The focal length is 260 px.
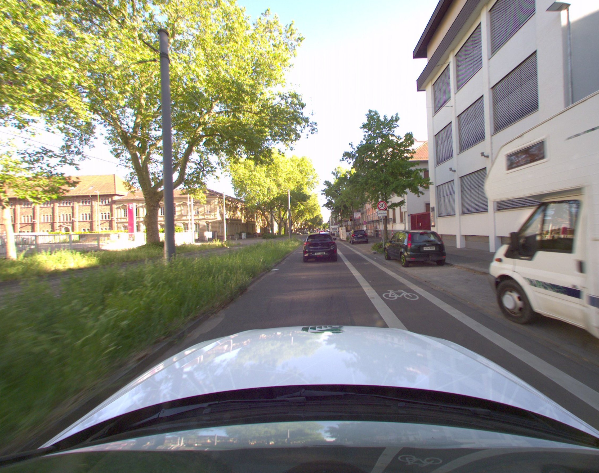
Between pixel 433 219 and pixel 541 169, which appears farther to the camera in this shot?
pixel 433 219

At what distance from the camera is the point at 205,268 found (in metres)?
6.65

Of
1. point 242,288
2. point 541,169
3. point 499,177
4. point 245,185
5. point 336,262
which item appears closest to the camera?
point 541,169

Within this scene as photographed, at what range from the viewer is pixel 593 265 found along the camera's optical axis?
250 cm

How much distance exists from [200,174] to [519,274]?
1078 inches

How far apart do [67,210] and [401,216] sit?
74772mm

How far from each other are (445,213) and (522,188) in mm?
15386

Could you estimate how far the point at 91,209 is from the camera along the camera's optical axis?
63543 millimetres

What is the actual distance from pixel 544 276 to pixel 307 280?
220 inches

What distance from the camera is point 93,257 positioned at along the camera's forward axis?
14078mm

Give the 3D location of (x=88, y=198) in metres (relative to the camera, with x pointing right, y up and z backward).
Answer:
(-48.76, 8.75, -63.44)

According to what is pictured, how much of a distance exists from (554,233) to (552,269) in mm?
580

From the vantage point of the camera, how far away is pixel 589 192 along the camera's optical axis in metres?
2.47

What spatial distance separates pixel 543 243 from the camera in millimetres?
3505

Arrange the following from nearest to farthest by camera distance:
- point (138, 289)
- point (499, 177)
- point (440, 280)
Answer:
point (499, 177)
point (138, 289)
point (440, 280)

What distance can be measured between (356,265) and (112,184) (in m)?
73.4

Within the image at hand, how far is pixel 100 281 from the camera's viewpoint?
190 inches

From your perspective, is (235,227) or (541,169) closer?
(541,169)

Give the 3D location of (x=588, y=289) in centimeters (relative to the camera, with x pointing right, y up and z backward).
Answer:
(314, -57, -257)

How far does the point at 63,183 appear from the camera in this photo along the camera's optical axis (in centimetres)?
1353

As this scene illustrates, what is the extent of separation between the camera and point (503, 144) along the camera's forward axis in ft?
12.0

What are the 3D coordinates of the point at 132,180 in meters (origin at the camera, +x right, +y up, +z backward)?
(-16.37, 5.48, -26.54)

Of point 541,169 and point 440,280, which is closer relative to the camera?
point 541,169
